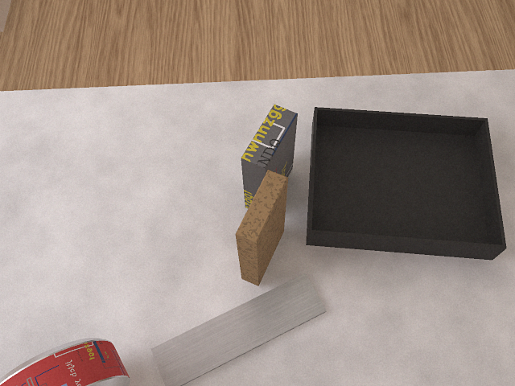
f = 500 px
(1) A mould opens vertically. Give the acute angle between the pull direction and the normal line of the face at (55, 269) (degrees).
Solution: 0
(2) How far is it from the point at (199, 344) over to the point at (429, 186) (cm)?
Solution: 23
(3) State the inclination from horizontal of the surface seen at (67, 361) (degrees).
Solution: 33
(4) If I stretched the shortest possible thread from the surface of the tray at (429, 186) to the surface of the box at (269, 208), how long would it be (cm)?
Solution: 2
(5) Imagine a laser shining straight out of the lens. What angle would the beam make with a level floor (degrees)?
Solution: 63
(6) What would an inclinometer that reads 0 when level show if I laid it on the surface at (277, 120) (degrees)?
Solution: 0
